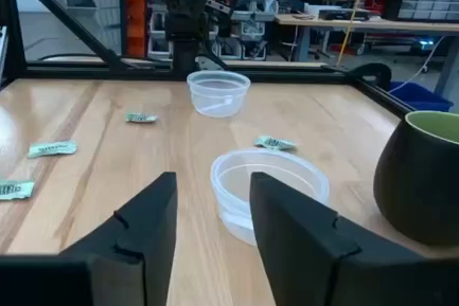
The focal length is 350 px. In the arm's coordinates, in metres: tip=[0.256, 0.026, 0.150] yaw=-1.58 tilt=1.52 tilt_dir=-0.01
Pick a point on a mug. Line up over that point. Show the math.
Mug: at (446, 163)
Spot straight below the gripper: below the picture
Error right in the picture: about 0.204 m
Error up in the picture: about 0.146 m
Picture right, in the arm's axes = (cos(yaw), sin(yaw)) = (cos(-1.58), sin(-1.58)) = (-0.009, -1.000)
Picture up, in the arm's axes = (-sin(yaw), cos(yaw)) = (1.000, -0.009)
Move = error right * picture right + error up * picture up = 0.204 * (-0.009, -1.000) + 0.146 * (1.000, -0.009) = (0.144, -0.205) m
New position = tip + move = (0.256, 0.026) + (0.144, -0.205) = (0.400, -0.179) m
Length of the move = sqrt(0.144^2 + (-0.205)^2) = 0.251 m
Lined up to begin with (within 0.02 m)? 0.251 >= 0.02, so no
